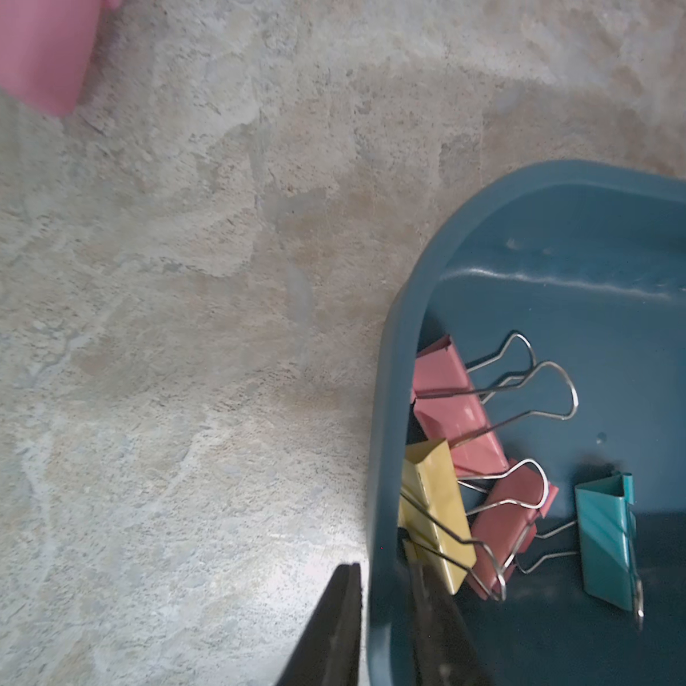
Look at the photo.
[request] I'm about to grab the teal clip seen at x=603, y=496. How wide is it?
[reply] 2.3 cm
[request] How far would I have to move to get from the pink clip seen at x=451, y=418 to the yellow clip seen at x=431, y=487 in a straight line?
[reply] 2.4 cm
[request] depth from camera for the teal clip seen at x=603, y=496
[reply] 16.5 cm
